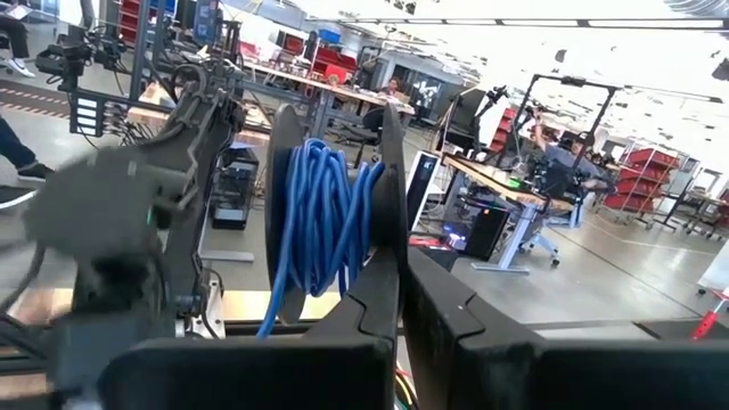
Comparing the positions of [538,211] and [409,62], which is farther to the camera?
[409,62]

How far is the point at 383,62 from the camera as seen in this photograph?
16.267ft

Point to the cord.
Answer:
(341, 195)

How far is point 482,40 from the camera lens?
4.683 meters

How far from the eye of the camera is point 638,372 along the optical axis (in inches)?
1.30

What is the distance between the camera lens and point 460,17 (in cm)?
463.6

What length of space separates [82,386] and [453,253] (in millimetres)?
2334

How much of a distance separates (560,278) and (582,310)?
0.518 metres

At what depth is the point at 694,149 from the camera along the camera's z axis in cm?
452.1

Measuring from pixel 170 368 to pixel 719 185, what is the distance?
6326mm

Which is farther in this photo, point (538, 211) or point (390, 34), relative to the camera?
point (390, 34)

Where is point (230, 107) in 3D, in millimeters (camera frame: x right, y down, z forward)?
(-179, -125, 489)

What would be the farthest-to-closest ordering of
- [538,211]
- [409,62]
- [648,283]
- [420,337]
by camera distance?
1. [409,62]
2. [648,283]
3. [538,211]
4. [420,337]

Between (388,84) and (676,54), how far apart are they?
3.422 m

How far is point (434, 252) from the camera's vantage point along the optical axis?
2317mm

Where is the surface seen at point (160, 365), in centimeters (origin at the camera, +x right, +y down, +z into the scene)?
(-1.9, 1.5, 3.3)

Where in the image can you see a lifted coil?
(321,216)

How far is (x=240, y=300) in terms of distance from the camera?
2.381ft

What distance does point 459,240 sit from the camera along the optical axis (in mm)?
3183
